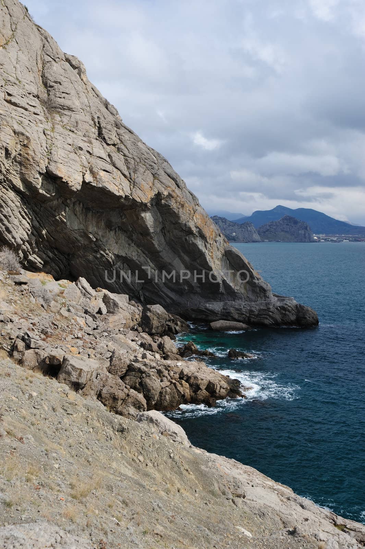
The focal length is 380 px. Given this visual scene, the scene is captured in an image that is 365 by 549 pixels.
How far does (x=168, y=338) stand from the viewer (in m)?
43.1

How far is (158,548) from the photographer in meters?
11.3

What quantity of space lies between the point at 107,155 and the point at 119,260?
1423 centimetres

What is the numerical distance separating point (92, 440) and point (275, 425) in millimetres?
17600

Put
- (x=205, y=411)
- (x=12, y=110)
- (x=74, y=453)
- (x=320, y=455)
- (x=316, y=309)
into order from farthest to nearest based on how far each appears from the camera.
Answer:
(x=316, y=309) → (x=12, y=110) → (x=205, y=411) → (x=320, y=455) → (x=74, y=453)

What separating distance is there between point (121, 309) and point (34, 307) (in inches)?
556

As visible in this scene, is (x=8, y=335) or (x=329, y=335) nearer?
(x=8, y=335)

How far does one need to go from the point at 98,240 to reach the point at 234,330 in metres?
23.9

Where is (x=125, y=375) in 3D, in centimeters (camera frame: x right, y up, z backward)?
(-463, -821, -3088)

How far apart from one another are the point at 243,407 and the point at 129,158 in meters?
33.7

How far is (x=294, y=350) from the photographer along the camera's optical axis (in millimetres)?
47312

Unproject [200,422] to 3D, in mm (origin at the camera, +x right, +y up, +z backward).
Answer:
(1381, -11487, -29406)

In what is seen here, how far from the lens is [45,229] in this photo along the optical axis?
4528cm

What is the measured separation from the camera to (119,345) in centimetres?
3534

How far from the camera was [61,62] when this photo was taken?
47750 mm

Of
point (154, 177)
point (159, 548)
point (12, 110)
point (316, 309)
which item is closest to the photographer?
point (159, 548)

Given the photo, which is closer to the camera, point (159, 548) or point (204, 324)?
point (159, 548)

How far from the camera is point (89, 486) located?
1273 cm

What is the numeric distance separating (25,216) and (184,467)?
34.1 metres

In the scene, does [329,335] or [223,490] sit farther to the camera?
[329,335]

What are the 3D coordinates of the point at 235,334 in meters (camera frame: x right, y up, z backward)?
(7.61, -8.67, -54.72)

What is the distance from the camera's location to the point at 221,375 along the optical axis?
1410 inches

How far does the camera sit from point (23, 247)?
143 feet
